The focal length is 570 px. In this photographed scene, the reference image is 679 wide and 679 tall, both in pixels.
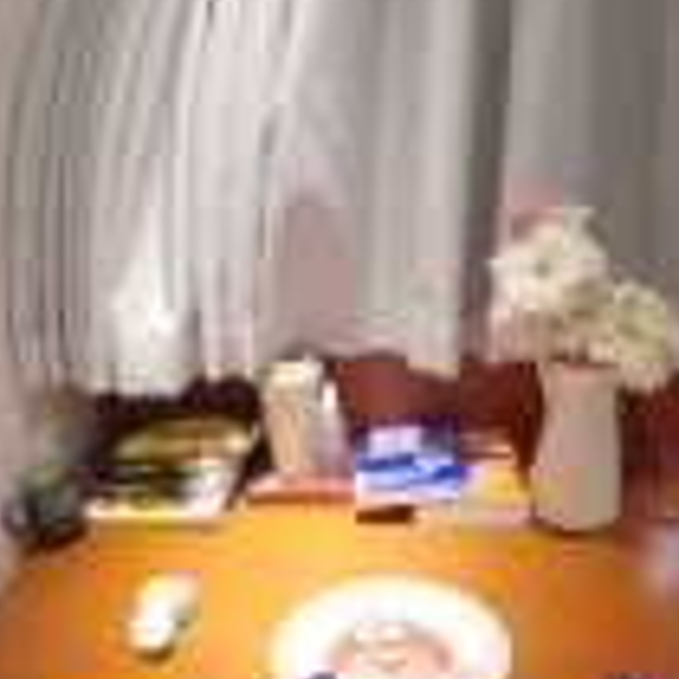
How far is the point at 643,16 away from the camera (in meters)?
0.646

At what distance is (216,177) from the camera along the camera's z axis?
64.5 centimetres

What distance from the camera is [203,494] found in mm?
738

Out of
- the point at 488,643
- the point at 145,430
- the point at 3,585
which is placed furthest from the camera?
the point at 145,430

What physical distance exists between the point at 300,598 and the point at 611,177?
679mm

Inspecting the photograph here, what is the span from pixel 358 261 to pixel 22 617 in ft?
2.075

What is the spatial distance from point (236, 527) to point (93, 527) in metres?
0.224

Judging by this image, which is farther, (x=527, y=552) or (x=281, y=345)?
(x=281, y=345)

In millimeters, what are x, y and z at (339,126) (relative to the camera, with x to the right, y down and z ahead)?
(-11, -267, 671)

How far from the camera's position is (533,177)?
663 mm

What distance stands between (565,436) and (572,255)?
0.751 feet

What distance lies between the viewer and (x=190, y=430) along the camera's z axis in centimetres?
80.6

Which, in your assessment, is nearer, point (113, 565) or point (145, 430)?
point (113, 565)

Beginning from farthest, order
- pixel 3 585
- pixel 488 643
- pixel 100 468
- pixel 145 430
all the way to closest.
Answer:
pixel 145 430 → pixel 100 468 → pixel 3 585 → pixel 488 643

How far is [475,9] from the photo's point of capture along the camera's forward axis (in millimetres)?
609

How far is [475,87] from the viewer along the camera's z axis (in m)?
0.640

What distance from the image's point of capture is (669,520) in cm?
63.5

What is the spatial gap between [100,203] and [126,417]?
42.3cm

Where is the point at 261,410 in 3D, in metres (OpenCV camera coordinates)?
(-0.118, 0.102, 0.847)

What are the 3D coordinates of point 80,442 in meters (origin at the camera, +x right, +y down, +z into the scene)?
(-0.442, 0.146, 0.871)

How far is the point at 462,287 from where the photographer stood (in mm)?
666

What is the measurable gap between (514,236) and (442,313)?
0.125m

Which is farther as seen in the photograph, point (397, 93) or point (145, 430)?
point (145, 430)
